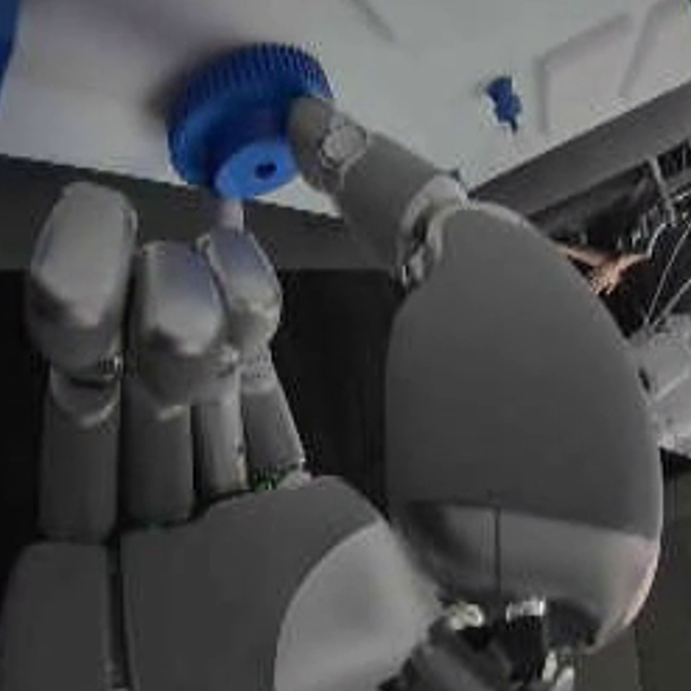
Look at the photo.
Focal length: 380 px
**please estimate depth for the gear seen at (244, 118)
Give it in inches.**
4.2 inches

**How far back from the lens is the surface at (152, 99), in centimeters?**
10.2 centimeters

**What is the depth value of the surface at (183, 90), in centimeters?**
10.4 centimeters

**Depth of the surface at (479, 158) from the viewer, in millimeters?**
262 millimeters

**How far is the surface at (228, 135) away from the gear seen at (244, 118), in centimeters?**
0.7 centimeters

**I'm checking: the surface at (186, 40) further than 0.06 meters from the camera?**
yes

